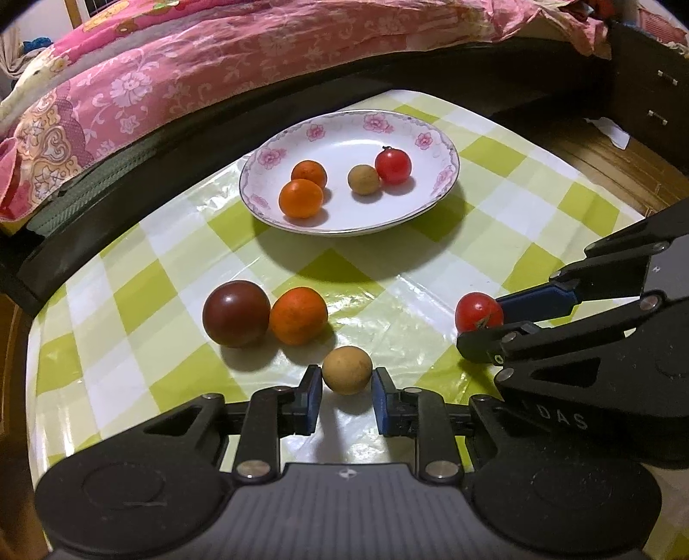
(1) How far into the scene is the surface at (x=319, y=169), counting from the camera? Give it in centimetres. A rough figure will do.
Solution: 24
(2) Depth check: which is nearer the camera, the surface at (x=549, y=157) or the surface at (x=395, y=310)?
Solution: surface at (x=395, y=310)
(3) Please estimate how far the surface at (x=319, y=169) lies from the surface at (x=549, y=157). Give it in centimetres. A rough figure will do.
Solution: 24
